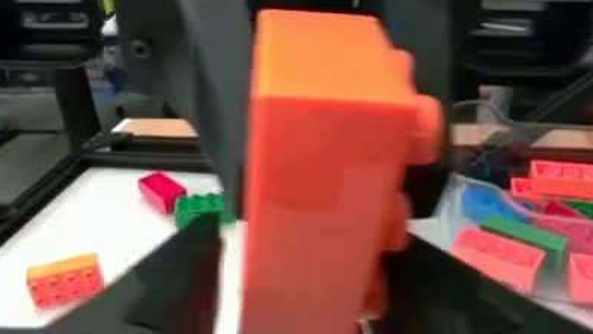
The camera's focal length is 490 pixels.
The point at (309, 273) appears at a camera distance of 7.5 cm.
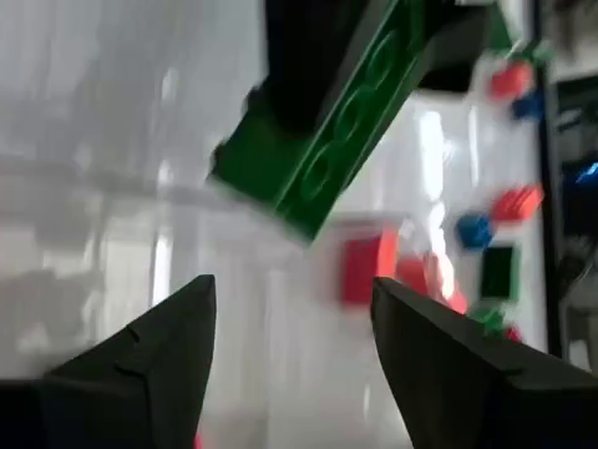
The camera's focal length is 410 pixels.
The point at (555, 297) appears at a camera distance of 58.3 cm.
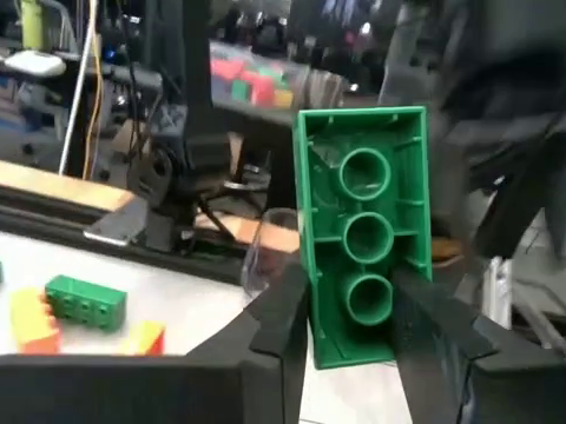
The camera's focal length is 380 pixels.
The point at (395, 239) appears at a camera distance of 10.4 cm.
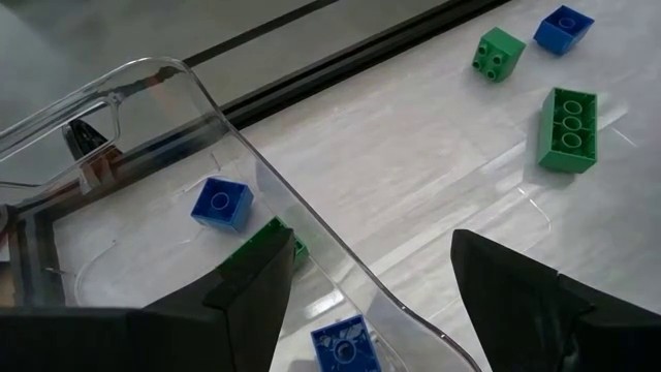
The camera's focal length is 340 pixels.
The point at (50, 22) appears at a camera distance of 196.4 cm.
